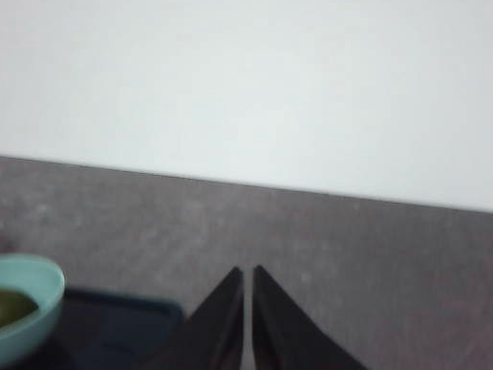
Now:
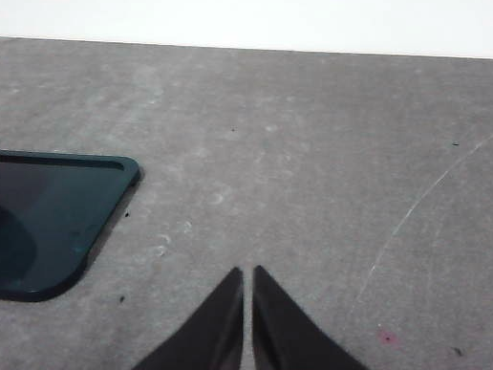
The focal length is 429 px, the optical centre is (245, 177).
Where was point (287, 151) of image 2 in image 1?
[320, 305]
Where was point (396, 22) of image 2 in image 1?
[425, 176]
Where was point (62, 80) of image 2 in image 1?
[120, 213]
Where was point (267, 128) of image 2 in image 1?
[303, 277]
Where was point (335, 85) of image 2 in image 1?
[368, 234]
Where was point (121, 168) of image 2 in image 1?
[167, 314]
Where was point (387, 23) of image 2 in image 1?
[416, 176]
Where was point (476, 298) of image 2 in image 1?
out of view
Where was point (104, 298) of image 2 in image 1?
out of view
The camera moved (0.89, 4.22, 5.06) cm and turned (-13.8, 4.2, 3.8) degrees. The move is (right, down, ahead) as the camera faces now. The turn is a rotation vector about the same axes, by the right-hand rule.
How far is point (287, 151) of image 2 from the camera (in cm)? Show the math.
Same point in image 1: (320, 305)
Lens distortion: small
Corrected for the turn = (320, 305) rotated by (13.8, -4.2, -3.8) degrees = (290, 193)
Shift in y = 193 − 151 = 42 px
Pixels from centre = 193 − 177 = 16 px
Depth = (focal length × move down − pixels from centre × move ahead) / shift = (429 × 4.22 − 16 × 5.06) / 42 = (1810.38 − 80.96) / 42 = 1729.42 / 42 = 41.2 cm
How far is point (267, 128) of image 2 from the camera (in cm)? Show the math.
Same point in image 1: (303, 277)
Lens distortion: small
Corrected for the turn = (303, 277) rotated by (13.8, -4.2, -3.8) degrees = (273, 169)
Shift in y = 169 − 128 = 41 px
Pixels from centre = 169 − 177 = -8 px
Depth = (focal length × move down − pixels from centre × move ahead) / shift = (429 × 4.22 − (-8) × 5.06) / 41 = (1810.38 − (-40.48)) / 41 = 1850.86 / 41 = 45.1 cm
